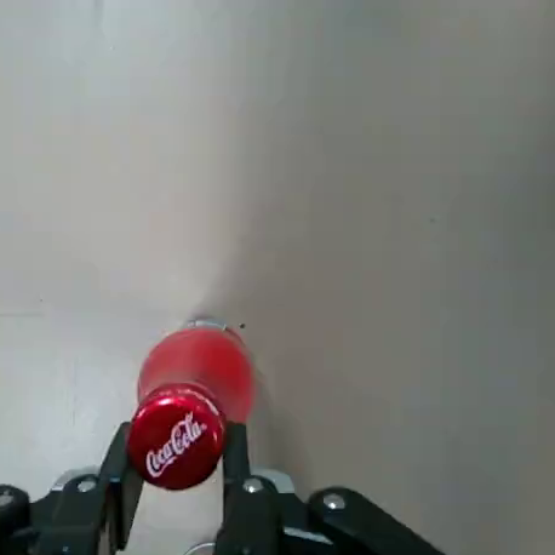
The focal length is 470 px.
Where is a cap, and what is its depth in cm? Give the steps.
Location: (178, 425)
Edge pixels: (153, 484), (199, 392)
Apparent size = √((199 − 153)² + (484 − 392)²) = 103 px
True size ≈ 2.8 cm
Distance from the camera = focal length × true size / apparent size = 470 × 2.8 / 103 = 12.8 cm
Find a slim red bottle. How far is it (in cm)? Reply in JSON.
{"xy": [195, 387], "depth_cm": 13.5}
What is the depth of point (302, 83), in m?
0.306
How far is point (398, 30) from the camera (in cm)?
30.2
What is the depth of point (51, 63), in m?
0.319
